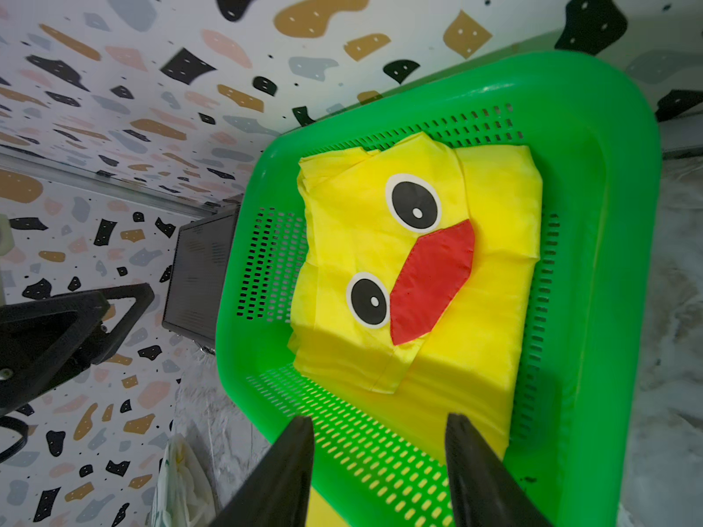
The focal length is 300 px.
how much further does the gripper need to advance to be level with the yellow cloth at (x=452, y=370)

Approximately 108 millimetres

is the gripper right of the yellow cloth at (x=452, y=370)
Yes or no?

No

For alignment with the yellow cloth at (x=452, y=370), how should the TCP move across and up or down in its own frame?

54 millimetres right, 85 millimetres down

